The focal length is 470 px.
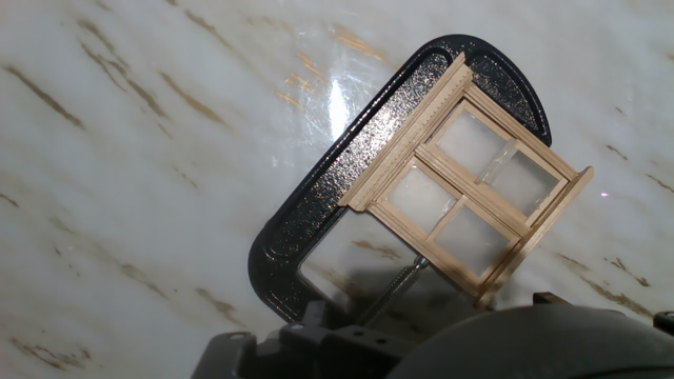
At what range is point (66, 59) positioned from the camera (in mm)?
422

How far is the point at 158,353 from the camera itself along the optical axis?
16.81 inches

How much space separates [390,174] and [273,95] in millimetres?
126

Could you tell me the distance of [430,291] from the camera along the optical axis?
422mm

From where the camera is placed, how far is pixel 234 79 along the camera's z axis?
0.423 meters

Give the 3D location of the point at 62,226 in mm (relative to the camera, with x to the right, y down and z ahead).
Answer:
(-249, 31, 424)

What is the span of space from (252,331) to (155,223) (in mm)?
129

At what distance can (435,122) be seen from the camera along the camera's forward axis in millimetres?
401

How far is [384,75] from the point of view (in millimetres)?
422

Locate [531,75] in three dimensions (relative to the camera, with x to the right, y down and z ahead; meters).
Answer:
(0.165, -0.103, 0.421)

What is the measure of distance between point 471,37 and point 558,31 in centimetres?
8.1

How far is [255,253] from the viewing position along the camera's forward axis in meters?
0.416

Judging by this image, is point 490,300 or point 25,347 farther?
point 25,347

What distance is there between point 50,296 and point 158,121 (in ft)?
0.601

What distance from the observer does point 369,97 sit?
0.423 metres

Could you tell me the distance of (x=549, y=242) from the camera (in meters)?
0.426

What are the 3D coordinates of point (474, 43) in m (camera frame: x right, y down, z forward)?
(0.112, -0.126, 0.408)

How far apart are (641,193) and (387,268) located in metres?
0.236

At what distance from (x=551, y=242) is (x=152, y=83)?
15.02 inches
